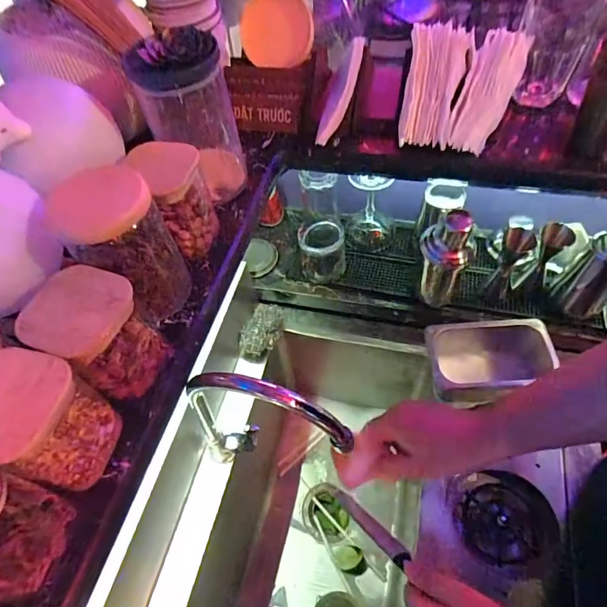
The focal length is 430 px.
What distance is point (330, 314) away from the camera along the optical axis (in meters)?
0.800

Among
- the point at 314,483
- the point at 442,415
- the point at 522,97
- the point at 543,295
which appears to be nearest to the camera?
the point at 442,415

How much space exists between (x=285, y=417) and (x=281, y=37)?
0.736 m

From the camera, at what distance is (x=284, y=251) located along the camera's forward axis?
2.724 ft

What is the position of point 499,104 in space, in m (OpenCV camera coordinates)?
(0.252, -0.256, 0.556)

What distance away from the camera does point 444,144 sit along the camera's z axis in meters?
0.579

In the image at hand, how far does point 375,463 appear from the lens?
0.498 meters

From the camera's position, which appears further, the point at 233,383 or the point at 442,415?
the point at 442,415

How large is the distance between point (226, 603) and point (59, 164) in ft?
3.059

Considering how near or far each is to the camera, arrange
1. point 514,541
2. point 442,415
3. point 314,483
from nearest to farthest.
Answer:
point 442,415, point 514,541, point 314,483

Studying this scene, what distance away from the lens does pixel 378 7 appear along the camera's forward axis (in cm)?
180.0

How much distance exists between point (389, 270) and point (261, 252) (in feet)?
0.781

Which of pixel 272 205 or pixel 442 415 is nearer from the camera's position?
pixel 442 415

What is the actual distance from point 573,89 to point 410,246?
1.070 feet

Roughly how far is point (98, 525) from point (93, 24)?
55.6 cm

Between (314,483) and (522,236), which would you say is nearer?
(522,236)

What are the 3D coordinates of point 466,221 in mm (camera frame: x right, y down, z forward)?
(225, -113, 597)

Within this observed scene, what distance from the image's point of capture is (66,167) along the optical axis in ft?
1.464

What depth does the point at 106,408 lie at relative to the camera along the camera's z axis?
391mm

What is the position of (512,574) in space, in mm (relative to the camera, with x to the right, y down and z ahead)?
(270, 350, 558)

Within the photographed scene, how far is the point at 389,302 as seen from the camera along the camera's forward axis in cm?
73.7

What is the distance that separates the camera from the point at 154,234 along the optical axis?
422mm

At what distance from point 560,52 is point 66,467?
754mm
